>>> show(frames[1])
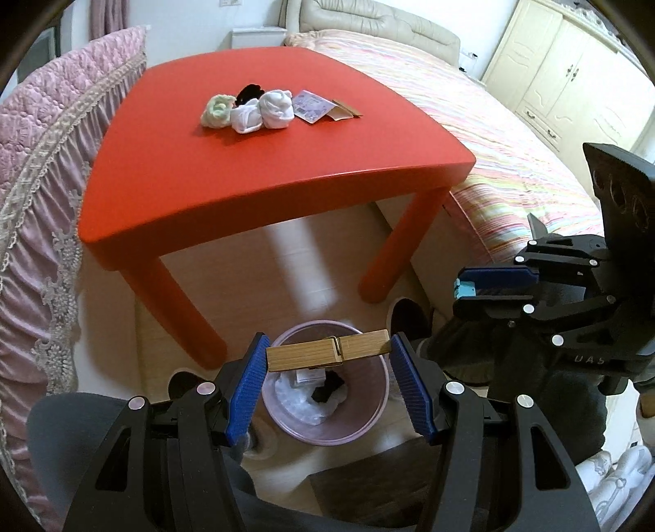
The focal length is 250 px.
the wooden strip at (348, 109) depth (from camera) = 293 millimeters.
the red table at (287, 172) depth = 203 millimeters.
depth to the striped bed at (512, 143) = 695 millimeters.
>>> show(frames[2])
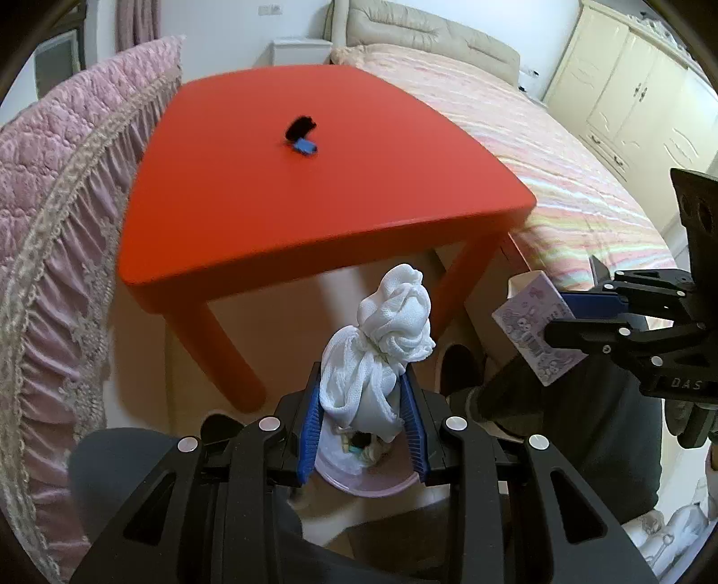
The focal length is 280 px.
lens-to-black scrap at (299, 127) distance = 271 millimeters.
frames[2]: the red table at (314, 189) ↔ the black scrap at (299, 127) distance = 107 millimeters.
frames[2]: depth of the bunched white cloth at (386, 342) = 101 millimeters.
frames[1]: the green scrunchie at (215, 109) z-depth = 202 millimeters.
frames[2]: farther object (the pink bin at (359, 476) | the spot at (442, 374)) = The spot at (442, 374).
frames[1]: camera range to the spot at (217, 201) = 175 millimeters.
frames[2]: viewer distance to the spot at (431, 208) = 258 millimeters.
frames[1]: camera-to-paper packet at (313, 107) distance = 258 millimeters.
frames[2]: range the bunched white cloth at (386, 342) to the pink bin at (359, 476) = 511 millimeters.
